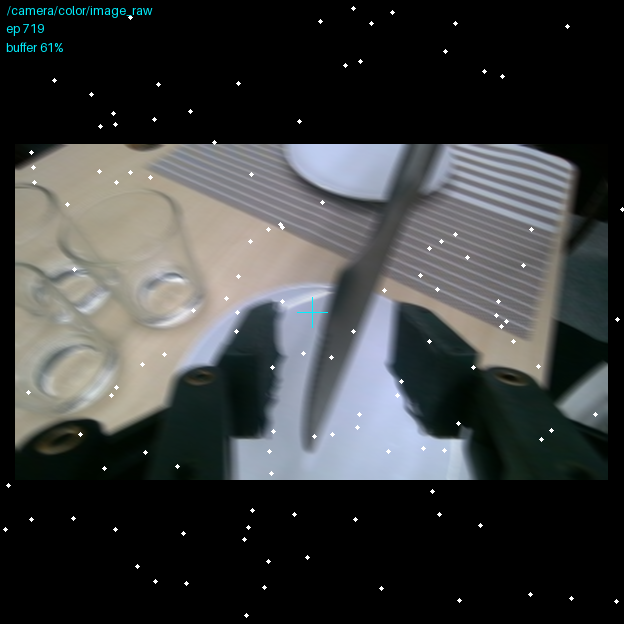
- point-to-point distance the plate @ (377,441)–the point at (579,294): 131.1 centimetres.
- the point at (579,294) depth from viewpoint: 110.1 centimetres.
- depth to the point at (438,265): 29.5 centimetres.
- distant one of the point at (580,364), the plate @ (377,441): The point at (580,364).
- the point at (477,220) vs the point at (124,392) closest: The point at (124,392).
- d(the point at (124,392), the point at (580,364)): 43.6 centimetres.
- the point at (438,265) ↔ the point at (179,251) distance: 23.2 centimetres.
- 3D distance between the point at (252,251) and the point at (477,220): 24.7 centimetres.
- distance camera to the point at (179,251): 20.8 centimetres.
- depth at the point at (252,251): 30.1 centimetres.
